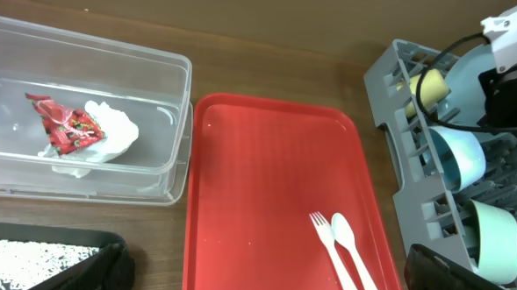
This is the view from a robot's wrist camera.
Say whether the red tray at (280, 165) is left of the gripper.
No

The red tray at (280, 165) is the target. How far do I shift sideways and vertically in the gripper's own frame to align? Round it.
2 centimetres to the right, 14 centimetres down.

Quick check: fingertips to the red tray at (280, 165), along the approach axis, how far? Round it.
34 centimetres.

